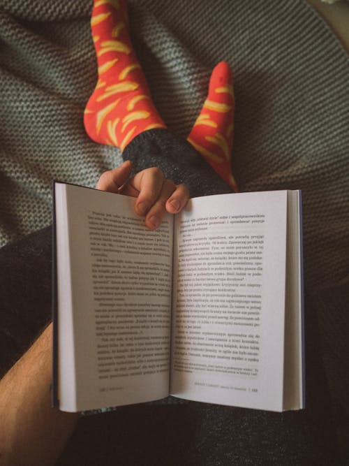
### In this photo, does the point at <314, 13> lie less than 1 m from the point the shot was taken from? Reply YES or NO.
YES

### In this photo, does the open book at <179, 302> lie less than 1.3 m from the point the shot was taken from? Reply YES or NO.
YES

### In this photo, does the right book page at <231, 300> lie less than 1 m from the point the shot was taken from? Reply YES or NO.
YES

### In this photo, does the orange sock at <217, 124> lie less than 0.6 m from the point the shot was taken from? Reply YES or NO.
NO

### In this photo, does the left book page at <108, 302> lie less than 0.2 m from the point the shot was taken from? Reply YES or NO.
NO

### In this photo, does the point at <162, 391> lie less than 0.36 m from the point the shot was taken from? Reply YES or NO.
NO

